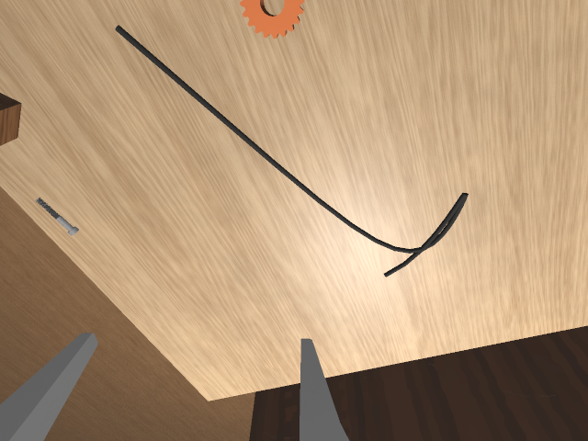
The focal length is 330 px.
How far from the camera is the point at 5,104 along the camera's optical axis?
0.724 ft

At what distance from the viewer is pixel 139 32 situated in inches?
8.04

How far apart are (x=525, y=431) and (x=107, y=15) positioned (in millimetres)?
580

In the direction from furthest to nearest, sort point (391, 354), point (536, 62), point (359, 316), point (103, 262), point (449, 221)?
point (391, 354) → point (359, 316) → point (103, 262) → point (449, 221) → point (536, 62)

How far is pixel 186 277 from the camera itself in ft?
1.031

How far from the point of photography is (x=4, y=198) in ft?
4.069

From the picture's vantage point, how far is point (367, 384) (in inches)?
20.48

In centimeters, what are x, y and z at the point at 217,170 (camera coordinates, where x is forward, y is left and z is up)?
(25.3, 5.8, 3.8)

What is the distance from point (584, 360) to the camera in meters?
0.437

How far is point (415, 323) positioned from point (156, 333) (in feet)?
0.903

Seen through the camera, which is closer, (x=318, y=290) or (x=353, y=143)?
(x=353, y=143)

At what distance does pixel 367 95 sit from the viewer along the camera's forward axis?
221 mm

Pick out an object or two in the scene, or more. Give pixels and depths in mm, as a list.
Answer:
- gear (272,22): 182 mm
- bolt (58,217): 275 mm

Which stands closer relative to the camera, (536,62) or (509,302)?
(536,62)

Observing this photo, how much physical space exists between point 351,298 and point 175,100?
0.754 feet

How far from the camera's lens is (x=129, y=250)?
298 mm

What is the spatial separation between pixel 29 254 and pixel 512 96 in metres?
1.722

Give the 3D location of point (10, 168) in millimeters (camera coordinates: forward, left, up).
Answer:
(257, 219, 40)
